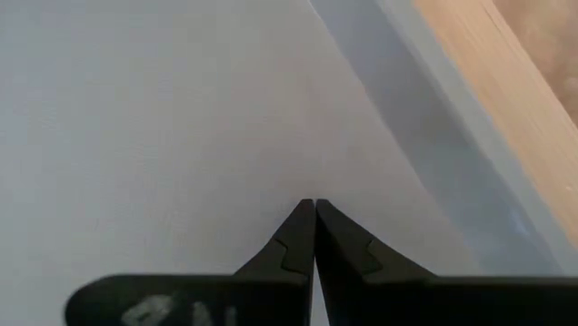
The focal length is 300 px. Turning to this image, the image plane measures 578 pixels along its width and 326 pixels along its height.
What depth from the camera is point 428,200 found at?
10.9 cm

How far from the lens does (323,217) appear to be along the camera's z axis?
87mm

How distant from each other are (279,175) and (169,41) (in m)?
0.062

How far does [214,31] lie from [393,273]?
0.097 metres

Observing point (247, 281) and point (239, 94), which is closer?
point (247, 281)

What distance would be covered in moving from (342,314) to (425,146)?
0.229ft

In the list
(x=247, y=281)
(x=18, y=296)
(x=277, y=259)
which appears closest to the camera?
(x=247, y=281)

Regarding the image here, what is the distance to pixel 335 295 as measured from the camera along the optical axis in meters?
0.075

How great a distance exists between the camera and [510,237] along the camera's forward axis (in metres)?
0.109

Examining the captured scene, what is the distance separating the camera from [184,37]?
0.105 m

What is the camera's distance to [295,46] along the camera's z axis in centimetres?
10.6

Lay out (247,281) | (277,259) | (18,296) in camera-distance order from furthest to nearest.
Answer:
1. (18,296)
2. (277,259)
3. (247,281)

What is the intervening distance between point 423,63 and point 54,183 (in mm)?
143

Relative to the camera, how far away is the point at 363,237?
2.90 inches

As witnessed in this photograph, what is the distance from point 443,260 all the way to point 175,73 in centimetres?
12.0

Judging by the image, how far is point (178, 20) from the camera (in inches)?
4.14

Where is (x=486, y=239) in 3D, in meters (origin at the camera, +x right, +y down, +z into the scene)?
(0.074, 0.029, 0.109)

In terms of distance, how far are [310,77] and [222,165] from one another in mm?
45

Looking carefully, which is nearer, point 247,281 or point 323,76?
point 247,281

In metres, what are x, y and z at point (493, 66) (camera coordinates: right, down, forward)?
(0.076, -0.036, 0.108)

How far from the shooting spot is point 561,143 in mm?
108

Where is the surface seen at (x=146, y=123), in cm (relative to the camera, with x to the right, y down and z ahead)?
(-5.2, -1.4, 10.7)

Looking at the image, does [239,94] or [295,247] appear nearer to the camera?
[295,247]
